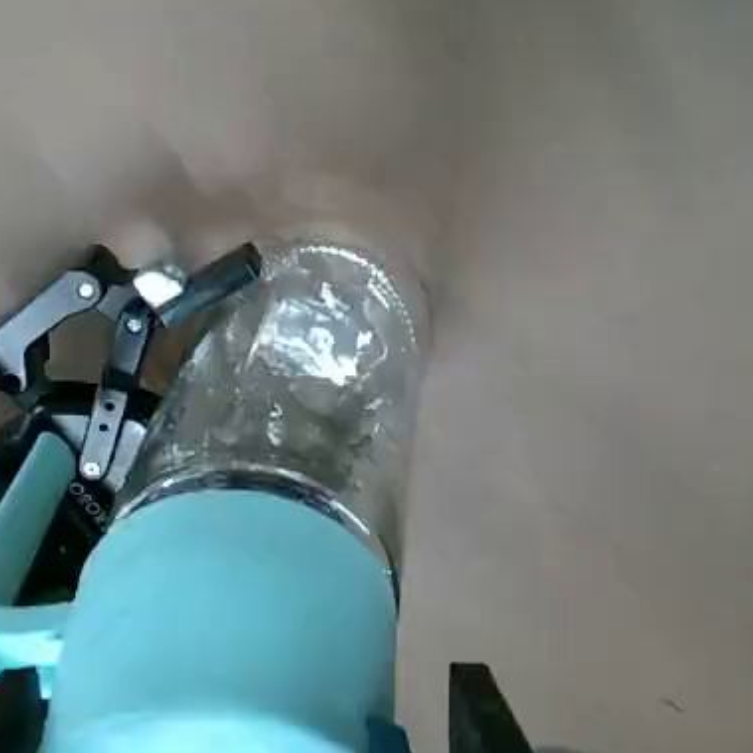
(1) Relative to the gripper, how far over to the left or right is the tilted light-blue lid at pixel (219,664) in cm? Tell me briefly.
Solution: Estimate: 0.2 centimeters left.
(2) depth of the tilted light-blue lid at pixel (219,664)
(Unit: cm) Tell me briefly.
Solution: The camera is 11.6 centimeters from the tilted light-blue lid at pixel (219,664).
